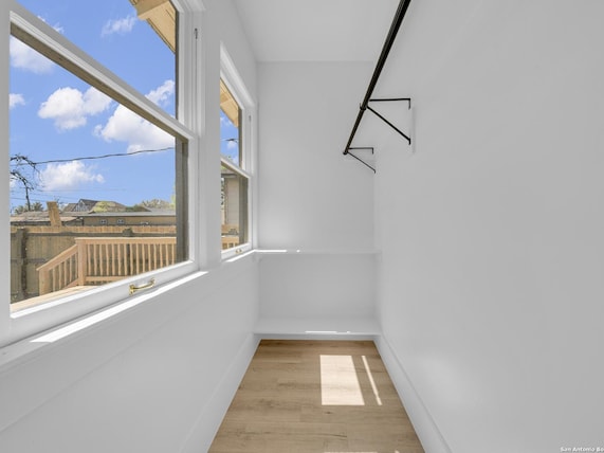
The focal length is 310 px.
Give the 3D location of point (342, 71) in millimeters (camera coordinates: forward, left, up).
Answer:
(2618, -341, 1302)

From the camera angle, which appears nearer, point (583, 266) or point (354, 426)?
point (583, 266)

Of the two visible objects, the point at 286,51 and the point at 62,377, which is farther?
the point at 286,51

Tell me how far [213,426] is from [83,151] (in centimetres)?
130

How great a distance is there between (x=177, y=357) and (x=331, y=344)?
1649mm

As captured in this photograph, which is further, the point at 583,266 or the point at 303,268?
the point at 303,268

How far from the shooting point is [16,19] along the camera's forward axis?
593 mm

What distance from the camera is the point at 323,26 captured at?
2.15m

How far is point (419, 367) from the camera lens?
4.76ft

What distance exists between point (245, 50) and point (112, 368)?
7.08 feet

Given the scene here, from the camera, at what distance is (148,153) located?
105cm

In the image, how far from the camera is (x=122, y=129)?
3.00 ft

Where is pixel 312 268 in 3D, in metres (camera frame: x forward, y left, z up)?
(2.69, -0.09, -0.36)

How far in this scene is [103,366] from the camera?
28.8 inches

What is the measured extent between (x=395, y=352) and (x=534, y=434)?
4.21ft

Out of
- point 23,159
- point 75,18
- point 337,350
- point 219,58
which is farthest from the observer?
point 337,350

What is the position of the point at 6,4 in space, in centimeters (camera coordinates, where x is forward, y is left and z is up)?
(56, 51, 38)

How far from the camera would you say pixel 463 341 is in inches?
39.2

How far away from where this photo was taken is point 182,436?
1.16 m

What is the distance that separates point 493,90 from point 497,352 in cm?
70

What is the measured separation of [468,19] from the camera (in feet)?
2.68

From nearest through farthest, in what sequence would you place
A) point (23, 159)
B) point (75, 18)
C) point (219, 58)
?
point (23, 159), point (75, 18), point (219, 58)

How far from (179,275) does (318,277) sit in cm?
163
